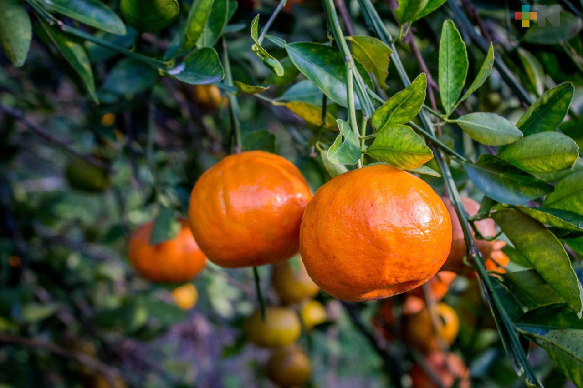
[request] If I'm looking through this camera, how far away is the yellow-green fruit located at x=273, y=327 (centimetres)?
[reply] Approx. 73.0 cm.
[request] Estimate the depth separation of the surface at x=157, y=257 relative to the orange fruit located at x=374, y=234. (in centimetres)
[reply] Approx. 21.6 cm.
[request] I want to know how far the green leaf located at x=451, y=64 is from the camera. (in centimetres)
[reply] Approx. 33.7 cm.
[request] 33 cm — is the surface at x=283, y=273 closer than that to the camera? (Y/N)
[reply] N.
